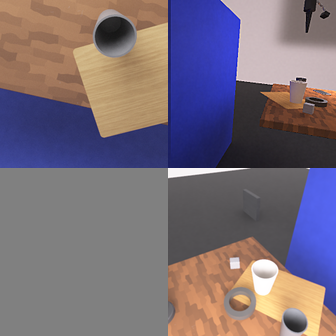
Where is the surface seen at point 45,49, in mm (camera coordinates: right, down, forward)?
(-74, -67, 526)

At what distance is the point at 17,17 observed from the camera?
0.502 metres

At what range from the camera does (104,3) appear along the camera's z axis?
487 millimetres

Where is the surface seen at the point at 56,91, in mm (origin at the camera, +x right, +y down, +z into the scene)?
(-56, 15, 562)

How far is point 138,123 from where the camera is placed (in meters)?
0.587

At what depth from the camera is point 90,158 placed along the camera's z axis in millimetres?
993

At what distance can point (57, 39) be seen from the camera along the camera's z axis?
20.35 inches

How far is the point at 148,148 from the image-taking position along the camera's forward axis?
1.139 metres

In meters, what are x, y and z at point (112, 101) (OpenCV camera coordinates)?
(0.061, 0.037, 0.568)

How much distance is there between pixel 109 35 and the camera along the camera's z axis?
0.491 meters

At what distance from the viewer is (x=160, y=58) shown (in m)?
0.526

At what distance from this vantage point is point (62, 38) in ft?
1.693
